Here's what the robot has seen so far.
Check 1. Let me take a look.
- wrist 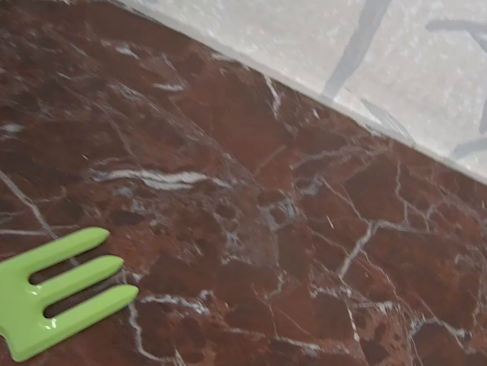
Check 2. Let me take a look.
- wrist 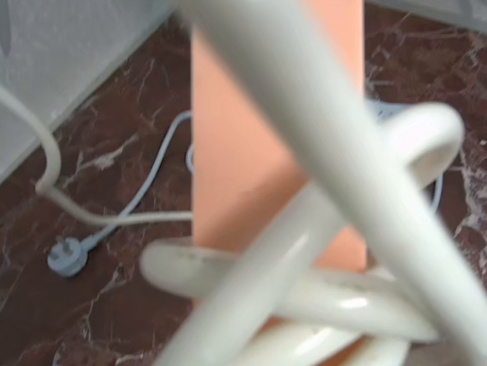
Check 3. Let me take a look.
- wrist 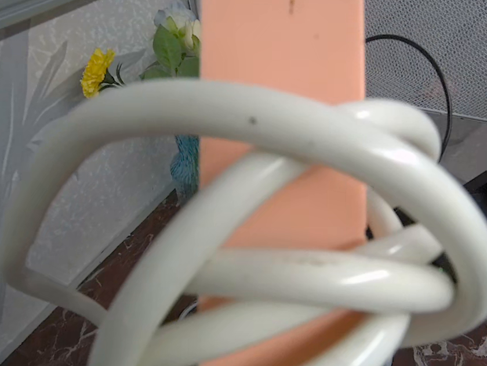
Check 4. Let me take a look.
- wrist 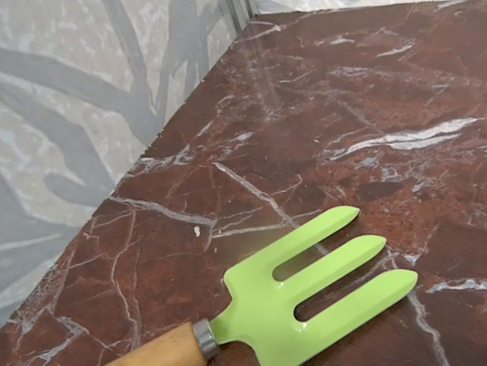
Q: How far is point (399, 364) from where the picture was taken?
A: 16.5 centimeters.
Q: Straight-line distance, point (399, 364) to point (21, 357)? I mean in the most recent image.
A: 21.6 centimeters.
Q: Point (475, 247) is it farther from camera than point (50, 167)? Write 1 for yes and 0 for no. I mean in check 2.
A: 0
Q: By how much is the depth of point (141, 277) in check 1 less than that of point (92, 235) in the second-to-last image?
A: 40.5 centimeters.
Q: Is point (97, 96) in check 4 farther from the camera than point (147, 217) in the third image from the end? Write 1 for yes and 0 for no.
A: 0
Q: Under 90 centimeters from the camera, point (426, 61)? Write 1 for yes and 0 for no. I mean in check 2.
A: 1
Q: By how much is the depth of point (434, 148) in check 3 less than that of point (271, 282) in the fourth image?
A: 14.0 centimeters.
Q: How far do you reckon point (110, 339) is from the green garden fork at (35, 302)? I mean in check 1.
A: 5.8 centimeters.
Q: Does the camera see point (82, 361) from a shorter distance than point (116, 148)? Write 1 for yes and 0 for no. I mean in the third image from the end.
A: 1
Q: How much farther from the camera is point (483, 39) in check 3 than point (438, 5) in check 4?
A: 20.8 centimeters.
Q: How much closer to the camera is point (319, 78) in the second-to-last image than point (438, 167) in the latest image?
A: 16.3 centimeters.
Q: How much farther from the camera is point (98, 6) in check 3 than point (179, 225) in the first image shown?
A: 29.4 centimeters.
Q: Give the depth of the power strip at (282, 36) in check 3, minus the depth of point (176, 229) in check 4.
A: -20.3 centimeters.
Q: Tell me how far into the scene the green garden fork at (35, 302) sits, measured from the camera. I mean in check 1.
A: 29.8 centimeters.
